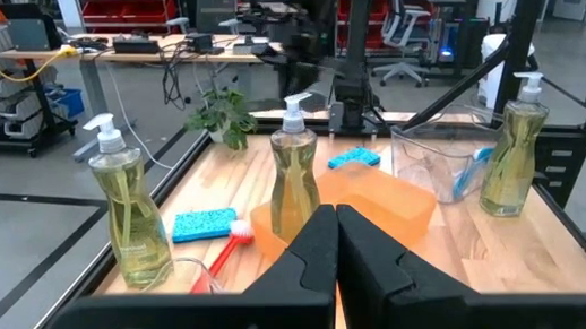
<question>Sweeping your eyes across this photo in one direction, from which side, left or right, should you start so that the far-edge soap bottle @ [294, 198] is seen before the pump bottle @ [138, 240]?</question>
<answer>right</answer>
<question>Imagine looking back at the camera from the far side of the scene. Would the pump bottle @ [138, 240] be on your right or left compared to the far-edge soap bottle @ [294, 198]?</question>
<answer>right</answer>
